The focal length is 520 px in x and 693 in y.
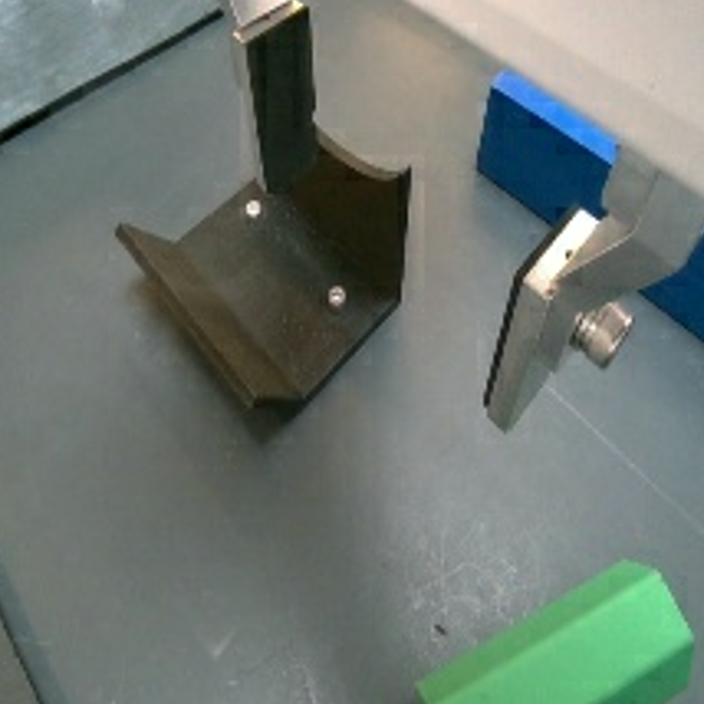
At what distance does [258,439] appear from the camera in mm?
265

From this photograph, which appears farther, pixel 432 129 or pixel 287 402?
pixel 432 129

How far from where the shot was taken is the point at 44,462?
0.854 feet

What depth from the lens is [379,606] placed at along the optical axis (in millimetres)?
227

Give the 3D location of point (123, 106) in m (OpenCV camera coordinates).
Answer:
(-0.172, -0.138, 0.389)

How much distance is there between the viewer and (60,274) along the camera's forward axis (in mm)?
316

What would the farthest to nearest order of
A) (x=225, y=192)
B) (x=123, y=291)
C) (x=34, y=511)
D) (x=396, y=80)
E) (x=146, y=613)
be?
(x=396, y=80) → (x=225, y=192) → (x=123, y=291) → (x=34, y=511) → (x=146, y=613)

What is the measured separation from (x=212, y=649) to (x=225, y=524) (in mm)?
43

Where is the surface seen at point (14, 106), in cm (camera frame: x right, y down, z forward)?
(-24.0, -13.1, 36.9)

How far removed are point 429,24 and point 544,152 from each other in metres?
0.182

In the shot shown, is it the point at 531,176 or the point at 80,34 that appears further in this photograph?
the point at 80,34

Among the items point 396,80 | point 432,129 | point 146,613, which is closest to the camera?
point 146,613

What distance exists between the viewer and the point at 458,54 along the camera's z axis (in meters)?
0.418

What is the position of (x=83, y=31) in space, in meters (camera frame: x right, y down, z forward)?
(-0.201, -0.181, 0.389)

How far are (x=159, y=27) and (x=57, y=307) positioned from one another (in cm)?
20.7

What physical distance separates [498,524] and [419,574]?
4.3 cm

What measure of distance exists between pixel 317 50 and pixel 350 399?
252 millimetres

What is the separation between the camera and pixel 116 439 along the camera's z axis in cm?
26.5

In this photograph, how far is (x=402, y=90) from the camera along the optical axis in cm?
39.7

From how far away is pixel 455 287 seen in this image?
0.309 meters

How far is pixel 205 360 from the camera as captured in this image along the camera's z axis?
28.7cm

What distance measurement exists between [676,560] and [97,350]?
0.310 m

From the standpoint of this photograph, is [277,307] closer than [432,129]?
Yes
